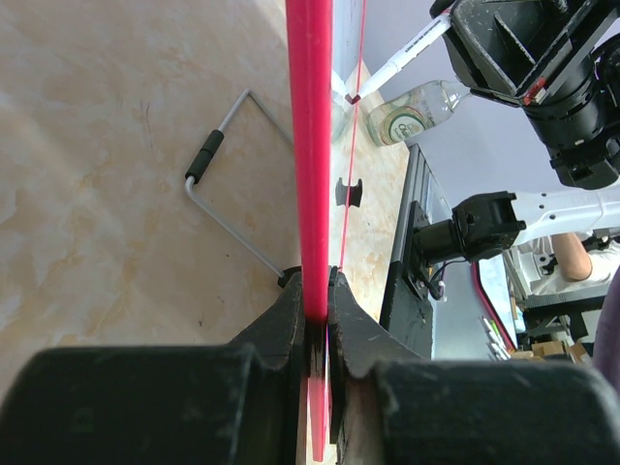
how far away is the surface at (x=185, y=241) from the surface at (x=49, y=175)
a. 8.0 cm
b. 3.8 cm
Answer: a
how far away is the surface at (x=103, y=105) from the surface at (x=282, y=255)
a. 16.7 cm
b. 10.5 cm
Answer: a
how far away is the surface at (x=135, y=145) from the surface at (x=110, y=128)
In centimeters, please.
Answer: 1.6 cm.
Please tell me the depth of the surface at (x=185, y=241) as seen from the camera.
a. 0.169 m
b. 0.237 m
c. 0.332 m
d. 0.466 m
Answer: b
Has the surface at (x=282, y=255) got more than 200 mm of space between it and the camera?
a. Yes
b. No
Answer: a
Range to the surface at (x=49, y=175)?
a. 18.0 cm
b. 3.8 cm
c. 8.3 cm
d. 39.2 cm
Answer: a
